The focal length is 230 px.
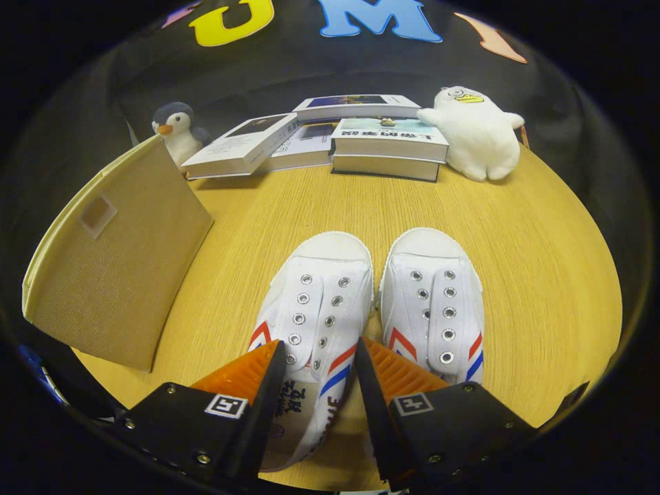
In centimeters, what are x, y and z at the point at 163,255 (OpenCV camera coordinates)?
(-19.9, 0.9, 21.9)

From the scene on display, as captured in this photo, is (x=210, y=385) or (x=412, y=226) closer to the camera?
(x=210, y=385)

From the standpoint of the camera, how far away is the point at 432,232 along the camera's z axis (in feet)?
0.613

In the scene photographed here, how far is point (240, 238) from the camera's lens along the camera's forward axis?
28.3cm

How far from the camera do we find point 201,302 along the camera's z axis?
0.229 m

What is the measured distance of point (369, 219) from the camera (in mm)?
267

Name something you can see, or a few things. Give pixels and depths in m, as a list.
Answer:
- penguin plush (177, 134): 0.346 m
- white plush (479, 134): 0.232 m

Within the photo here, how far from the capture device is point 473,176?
289mm

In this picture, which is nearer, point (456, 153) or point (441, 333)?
point (441, 333)

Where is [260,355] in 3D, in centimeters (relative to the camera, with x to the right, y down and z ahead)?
(-4.1, 7.4, 11.5)

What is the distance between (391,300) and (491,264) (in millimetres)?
144

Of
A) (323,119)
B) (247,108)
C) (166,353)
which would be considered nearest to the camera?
(166,353)

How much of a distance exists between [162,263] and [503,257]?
401 mm

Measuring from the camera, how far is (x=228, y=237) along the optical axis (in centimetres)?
28.9

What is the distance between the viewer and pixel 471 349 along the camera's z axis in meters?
0.110

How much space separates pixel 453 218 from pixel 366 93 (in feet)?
1.831

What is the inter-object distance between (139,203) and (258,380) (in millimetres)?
229

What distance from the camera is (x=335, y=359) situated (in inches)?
5.08
